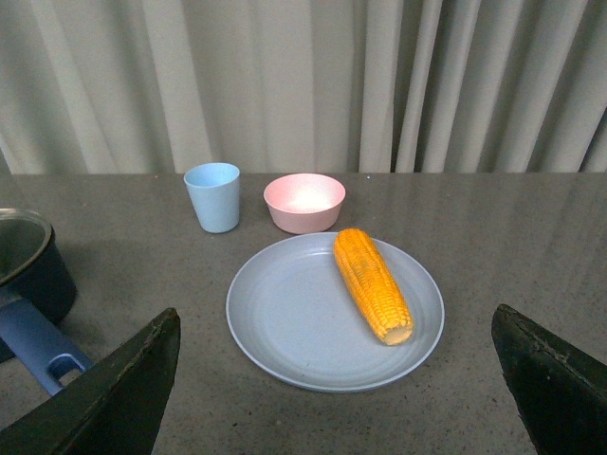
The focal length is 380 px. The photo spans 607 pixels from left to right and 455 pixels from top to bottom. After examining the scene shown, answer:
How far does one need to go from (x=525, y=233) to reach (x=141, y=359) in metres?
0.59

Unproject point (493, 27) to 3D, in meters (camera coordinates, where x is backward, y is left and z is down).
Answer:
(-0.581, -0.295, -0.317)

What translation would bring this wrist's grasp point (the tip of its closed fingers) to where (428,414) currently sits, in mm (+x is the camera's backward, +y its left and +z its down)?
(-219, -98, 133)

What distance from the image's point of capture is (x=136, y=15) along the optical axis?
59.4cm

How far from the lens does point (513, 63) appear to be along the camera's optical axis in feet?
2.06

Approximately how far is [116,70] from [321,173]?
1.299 feet

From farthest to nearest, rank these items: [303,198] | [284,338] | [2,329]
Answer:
1. [303,198]
2. [284,338]
3. [2,329]

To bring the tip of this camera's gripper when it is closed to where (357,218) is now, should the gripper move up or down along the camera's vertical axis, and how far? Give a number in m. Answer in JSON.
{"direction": "up", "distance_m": 0.043}

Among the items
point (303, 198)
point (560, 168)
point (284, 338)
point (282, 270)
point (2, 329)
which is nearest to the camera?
point (2, 329)

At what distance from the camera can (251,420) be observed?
31.7 centimetres

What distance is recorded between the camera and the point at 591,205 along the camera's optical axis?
616mm

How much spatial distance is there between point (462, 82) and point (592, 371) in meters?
0.64

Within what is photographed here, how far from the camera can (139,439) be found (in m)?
0.08

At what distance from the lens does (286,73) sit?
613 mm

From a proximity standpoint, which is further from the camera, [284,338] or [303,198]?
[303,198]

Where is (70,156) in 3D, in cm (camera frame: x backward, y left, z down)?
(-74.7, 46.5, -15.0)

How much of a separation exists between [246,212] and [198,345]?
265 mm

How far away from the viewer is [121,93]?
25.46 inches

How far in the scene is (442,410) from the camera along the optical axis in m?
0.32

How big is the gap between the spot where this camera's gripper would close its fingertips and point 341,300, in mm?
335

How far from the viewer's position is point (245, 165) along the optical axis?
29.35 inches

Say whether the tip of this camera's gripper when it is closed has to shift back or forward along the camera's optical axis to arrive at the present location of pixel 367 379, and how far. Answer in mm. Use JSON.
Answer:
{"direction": "forward", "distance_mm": 242}

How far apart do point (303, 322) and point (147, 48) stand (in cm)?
52.1

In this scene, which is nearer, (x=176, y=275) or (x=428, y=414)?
(x=428, y=414)

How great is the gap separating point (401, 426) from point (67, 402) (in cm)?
30.5

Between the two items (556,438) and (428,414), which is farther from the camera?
(428,414)

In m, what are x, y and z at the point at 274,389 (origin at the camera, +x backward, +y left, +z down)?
(-0.342, 0.026, 0.143)
